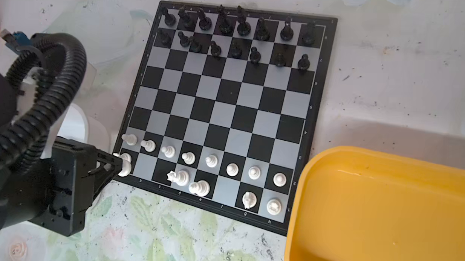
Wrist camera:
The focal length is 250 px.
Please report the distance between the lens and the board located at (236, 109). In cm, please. 35.9
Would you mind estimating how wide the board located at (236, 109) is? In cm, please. 28.0
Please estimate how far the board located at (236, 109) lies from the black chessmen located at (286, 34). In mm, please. 120
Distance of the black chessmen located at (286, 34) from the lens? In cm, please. 35.3
